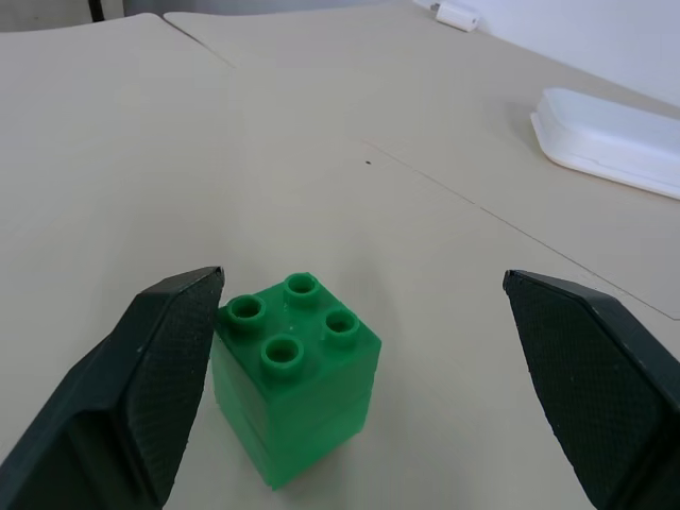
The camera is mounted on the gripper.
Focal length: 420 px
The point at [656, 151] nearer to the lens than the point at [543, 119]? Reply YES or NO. YES
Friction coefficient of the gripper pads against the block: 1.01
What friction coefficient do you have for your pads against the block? It's 1.01.
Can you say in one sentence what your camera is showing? A green toy block with four studs on top sits on a pale surface between two dark gripper fingers, with white objects further back.
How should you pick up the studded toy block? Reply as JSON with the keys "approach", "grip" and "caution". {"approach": "come down over the block with the fingers open on either side", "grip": "close gently on two opposite flat side faces", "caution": "turn to line up with the faces first so the block doesn't twist or slip"}
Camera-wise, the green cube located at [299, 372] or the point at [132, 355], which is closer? The point at [132, 355]
